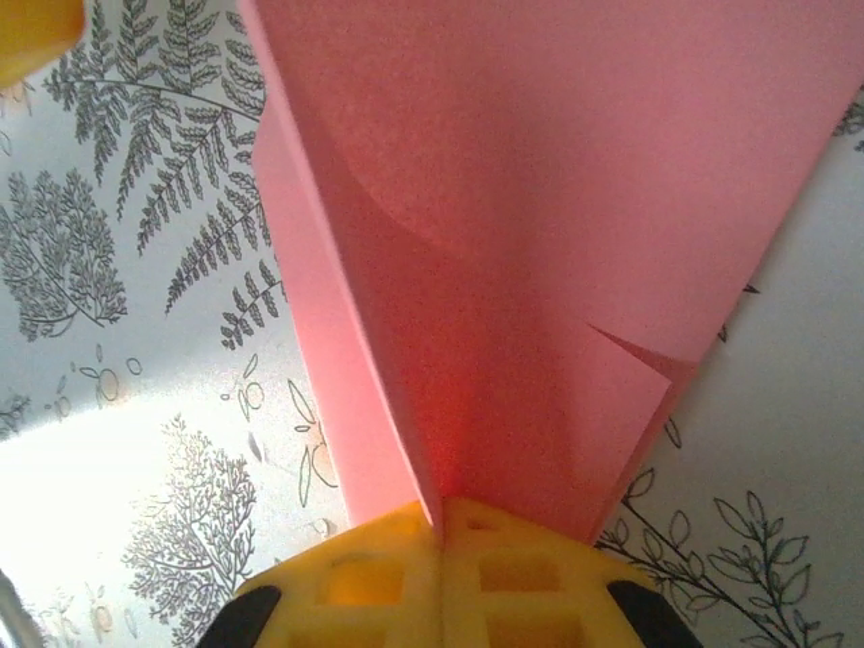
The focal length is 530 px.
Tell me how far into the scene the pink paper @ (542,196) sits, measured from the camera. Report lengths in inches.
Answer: 3.2 inches from the camera.
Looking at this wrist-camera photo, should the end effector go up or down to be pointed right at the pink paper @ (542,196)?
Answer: Direction: up.
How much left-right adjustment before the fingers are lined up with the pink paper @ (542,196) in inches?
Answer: Just about 0.6 inches right.
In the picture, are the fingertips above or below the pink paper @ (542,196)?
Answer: In the picture, the fingertips are below the pink paper @ (542,196).
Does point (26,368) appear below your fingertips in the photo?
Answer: No.
